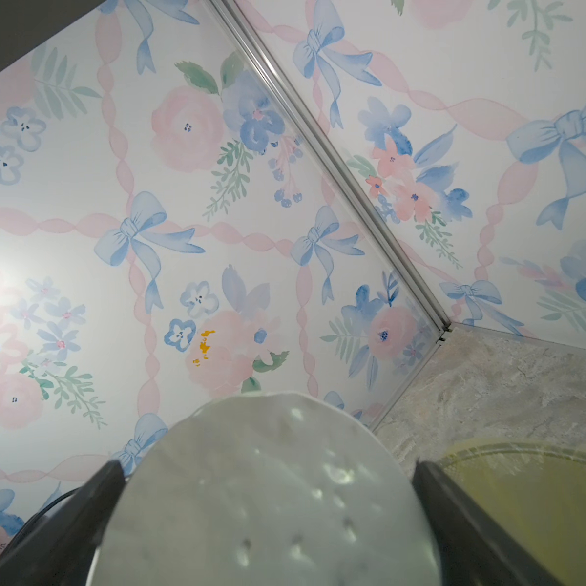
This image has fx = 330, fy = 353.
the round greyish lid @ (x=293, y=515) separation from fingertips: 2.2 cm
